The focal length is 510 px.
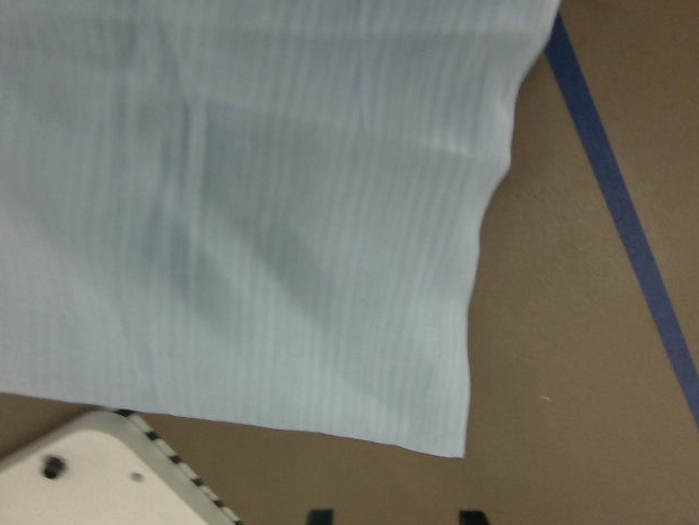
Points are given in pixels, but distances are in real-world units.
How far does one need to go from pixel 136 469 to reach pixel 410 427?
15.3cm

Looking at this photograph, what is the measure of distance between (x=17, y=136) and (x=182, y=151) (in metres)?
0.068

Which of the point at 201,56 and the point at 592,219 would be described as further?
the point at 592,219

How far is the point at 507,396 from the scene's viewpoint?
0.875 ft

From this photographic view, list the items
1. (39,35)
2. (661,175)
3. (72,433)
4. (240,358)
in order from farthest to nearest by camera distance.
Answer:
(72,433) > (240,358) > (661,175) > (39,35)

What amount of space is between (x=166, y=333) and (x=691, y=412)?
272mm

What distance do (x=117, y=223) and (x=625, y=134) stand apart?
0.724 feet

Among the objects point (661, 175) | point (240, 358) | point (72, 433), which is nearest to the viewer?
point (661, 175)

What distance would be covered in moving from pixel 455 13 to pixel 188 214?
136 millimetres

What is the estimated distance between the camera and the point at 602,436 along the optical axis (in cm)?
27.5

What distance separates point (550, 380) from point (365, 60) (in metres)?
0.181

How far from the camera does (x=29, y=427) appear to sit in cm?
27.7

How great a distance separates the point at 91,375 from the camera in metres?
0.260

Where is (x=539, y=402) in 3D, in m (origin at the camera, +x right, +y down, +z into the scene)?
(0.099, 0.073, 0.267)

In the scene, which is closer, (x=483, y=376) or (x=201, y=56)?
(x=201, y=56)

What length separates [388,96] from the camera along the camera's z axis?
0.673 feet

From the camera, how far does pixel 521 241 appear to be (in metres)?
0.233

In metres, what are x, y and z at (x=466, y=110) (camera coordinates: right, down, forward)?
(0.047, -0.061, 0.206)

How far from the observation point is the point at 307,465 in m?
0.289

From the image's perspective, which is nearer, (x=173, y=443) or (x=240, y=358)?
(x=240, y=358)

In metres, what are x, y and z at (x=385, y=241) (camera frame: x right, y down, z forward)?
(0.016, -0.009, 0.229)

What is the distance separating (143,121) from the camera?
21.1 cm

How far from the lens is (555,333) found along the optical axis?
25.2 cm
